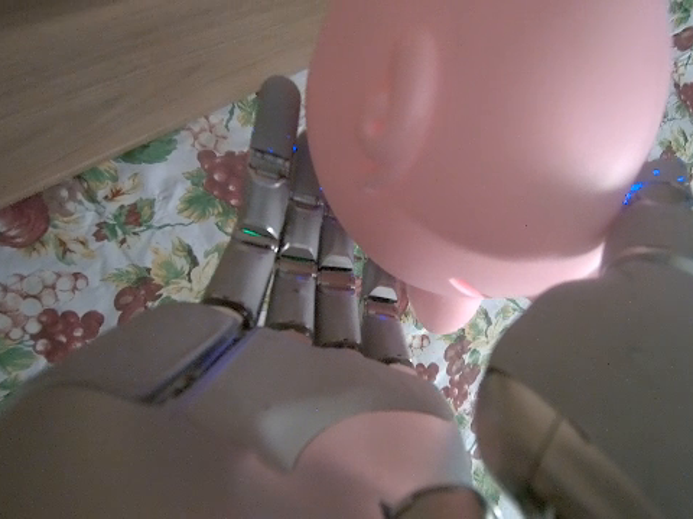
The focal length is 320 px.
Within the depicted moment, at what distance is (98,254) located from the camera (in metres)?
0.41

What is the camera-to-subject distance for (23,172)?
353 mm

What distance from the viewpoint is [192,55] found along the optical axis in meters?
0.33

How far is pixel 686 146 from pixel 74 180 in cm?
103.2

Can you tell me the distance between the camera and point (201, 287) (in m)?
0.42

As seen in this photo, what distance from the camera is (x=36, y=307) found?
0.39 metres

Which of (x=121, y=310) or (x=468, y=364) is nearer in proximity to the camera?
(x=121, y=310)

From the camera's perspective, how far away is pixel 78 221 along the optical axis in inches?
15.92

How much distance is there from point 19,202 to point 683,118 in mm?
1090

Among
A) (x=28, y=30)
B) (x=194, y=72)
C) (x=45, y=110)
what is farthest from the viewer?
(x=194, y=72)

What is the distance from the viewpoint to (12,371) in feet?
1.27

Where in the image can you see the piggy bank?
(504, 131)

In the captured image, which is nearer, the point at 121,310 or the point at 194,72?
the point at 194,72

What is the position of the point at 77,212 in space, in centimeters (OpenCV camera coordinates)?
(-28.9, -4.6, 40.4)

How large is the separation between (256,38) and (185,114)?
118mm

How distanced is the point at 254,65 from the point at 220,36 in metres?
0.07

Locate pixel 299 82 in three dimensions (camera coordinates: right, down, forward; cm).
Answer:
(-5.9, -22.1, 46.1)

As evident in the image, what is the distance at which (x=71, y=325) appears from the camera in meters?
0.40
